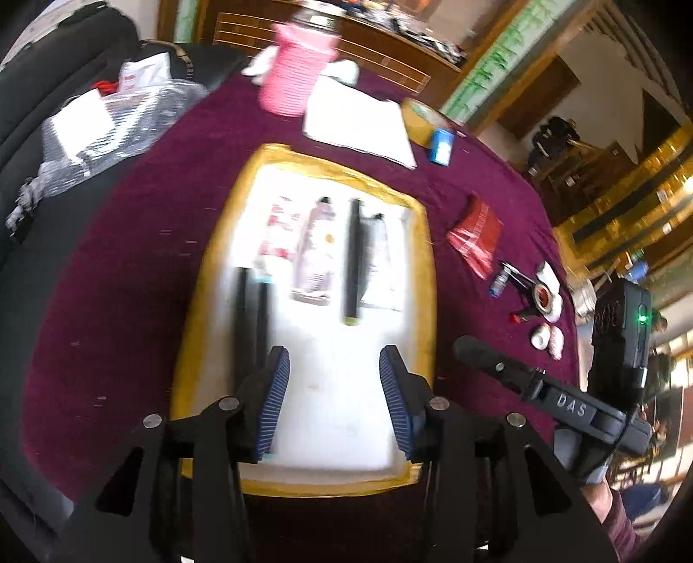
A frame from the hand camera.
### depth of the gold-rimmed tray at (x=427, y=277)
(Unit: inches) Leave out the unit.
9.8

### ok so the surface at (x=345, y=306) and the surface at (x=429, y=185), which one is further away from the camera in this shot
surface at (x=429, y=185)

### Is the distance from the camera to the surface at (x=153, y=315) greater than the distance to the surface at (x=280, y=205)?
no

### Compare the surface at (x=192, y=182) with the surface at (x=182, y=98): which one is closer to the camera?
surface at (x=192, y=182)

